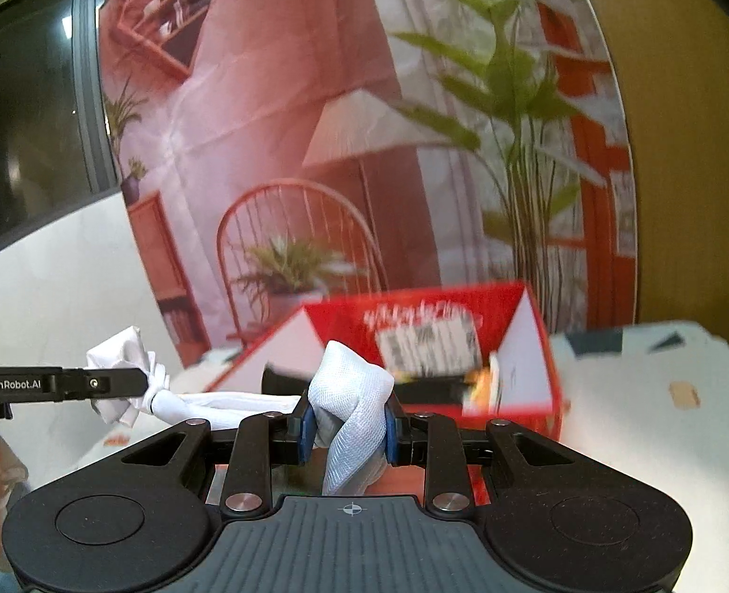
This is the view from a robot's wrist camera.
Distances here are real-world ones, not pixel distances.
What distance is there between the point at (343, 176) and the point at (71, 281)? Tell me briefly. -> approx 1.027 meters
Which is closest to the camera between the point at (146, 180) and the point at (599, 399)? Tell me briefly. -> It's the point at (599, 399).
Distance from the point at (318, 265) to the point at (599, 399)? Tell me briefly. -> About 0.581 meters apart.
